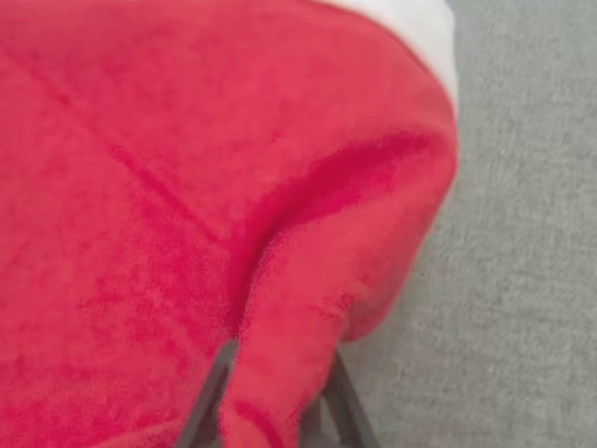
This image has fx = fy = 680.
The range from the camera to point [426, 302] is 15.0 centimetres.
Point [558, 54] and point [554, 346] differ in depth, and the closer of them is point [554, 346].
Behind point [492, 173], at a greater camera distance, sits point [596, 53], by 4.1 centimetres.
Ranking point [542, 444] and point [521, 137] by depth, the farther comes out as point [521, 137].
Straight-line distance, point [596, 53] to point [542, 444]: 14.1 centimetres.
Straight-line distance, point [521, 137] to point [426, 302]: 6.5 centimetres.
